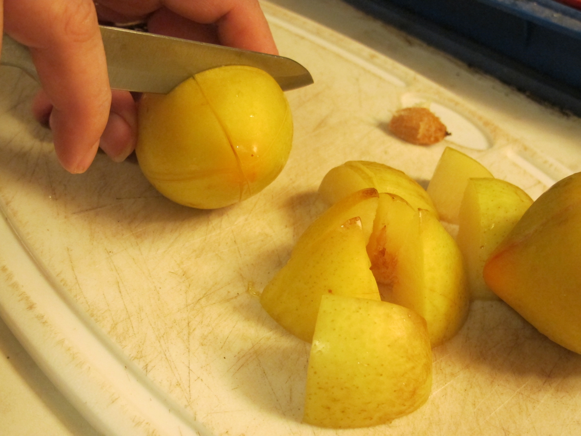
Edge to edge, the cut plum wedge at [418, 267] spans 2.5 cm.
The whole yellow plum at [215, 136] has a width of 4.6 cm.
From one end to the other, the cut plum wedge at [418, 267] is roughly 4.6 cm.
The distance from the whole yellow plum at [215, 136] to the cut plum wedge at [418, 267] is 6.8 cm.
